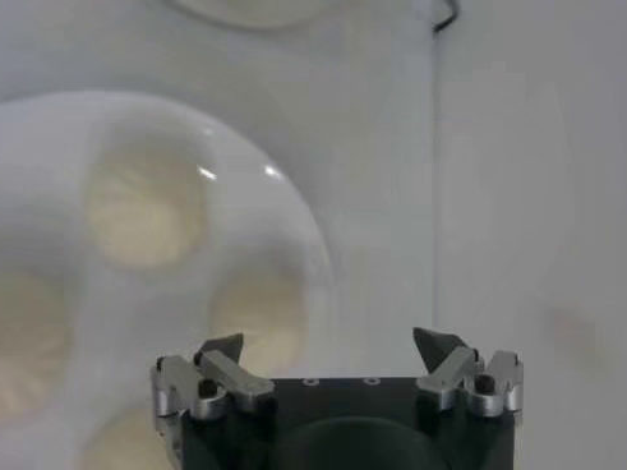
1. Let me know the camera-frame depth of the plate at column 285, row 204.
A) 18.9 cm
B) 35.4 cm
B)
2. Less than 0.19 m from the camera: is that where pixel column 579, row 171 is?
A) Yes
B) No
B)
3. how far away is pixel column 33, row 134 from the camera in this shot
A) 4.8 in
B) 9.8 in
B)
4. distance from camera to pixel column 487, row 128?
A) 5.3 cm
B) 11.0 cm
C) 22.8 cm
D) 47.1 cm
D)
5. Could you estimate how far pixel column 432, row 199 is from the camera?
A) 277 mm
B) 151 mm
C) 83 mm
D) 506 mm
D)
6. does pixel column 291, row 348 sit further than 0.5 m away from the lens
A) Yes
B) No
B)
